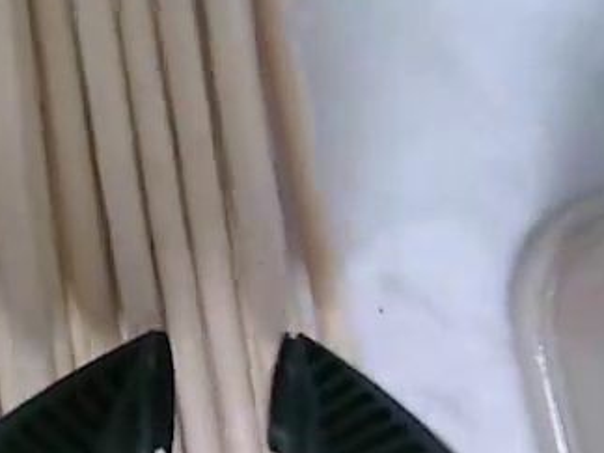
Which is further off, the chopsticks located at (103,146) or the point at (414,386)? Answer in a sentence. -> Measured from the camera, the farther of the chopsticks located at (103,146) and the point at (414,386) is the point at (414,386).
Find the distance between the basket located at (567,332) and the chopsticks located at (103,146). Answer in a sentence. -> The vector from the basket located at (567,332) to the chopsticks located at (103,146) has a length of 9 centimetres.
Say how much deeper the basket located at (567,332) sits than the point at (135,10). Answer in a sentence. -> The range offset of the basket located at (567,332) beyond the point at (135,10) is 3 centimetres.
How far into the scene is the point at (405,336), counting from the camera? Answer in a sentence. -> The distance from the camera to the point at (405,336) is 15 centimetres.
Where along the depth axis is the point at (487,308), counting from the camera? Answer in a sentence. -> In this image, the depth of the point at (487,308) is roughly 15 centimetres.
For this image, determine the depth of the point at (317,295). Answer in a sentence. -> The distance from the camera to the point at (317,295) is 15 centimetres.
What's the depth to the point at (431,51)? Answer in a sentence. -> In camera coordinates, the point at (431,51) has a depth of 14 centimetres.
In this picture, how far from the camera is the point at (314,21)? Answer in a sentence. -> The point at (314,21) lies at roughly 14 centimetres from the camera.
